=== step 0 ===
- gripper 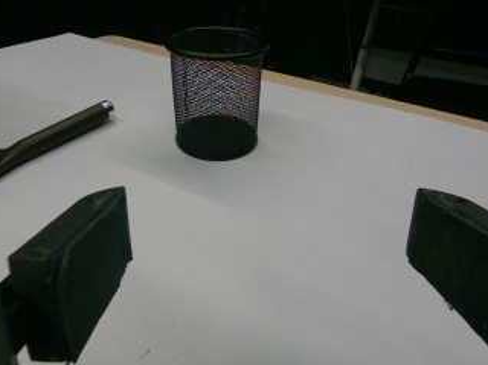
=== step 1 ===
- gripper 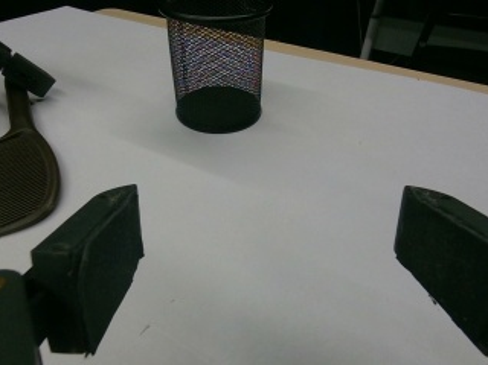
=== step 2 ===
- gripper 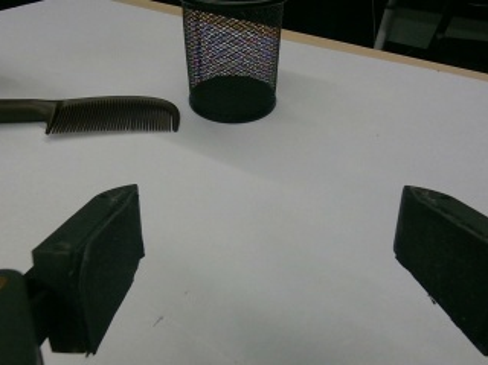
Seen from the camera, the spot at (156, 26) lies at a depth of 18.3in.
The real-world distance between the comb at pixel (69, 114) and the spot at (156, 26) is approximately 9.8in.
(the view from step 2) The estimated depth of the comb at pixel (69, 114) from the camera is 11.0in.
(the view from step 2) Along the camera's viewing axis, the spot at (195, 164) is 9.8in out.
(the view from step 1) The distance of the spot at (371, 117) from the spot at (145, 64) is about 10.7in.
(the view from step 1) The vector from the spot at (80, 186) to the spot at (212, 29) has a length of 5.9in.
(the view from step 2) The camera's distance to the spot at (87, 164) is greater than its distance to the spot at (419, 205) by 6.2in.
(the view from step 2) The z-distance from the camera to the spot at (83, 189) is 8.9in.
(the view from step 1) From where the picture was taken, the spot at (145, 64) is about 16.0in away.
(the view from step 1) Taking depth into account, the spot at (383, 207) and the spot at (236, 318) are 5.1in apart.
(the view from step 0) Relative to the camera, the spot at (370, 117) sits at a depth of 15.6in.
